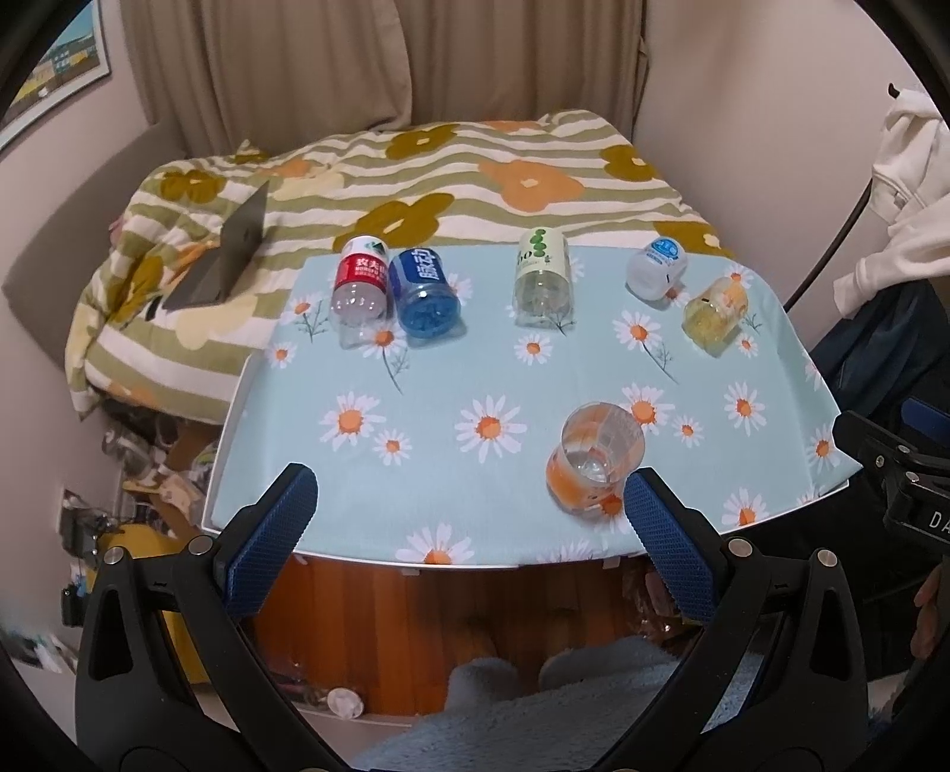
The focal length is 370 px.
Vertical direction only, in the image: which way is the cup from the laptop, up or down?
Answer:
down
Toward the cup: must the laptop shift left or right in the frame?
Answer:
right
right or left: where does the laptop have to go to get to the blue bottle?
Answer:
right
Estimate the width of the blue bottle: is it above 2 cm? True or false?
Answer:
true
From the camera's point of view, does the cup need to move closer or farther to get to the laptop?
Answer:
farther
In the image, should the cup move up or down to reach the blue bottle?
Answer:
up
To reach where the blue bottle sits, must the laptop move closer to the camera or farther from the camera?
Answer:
closer
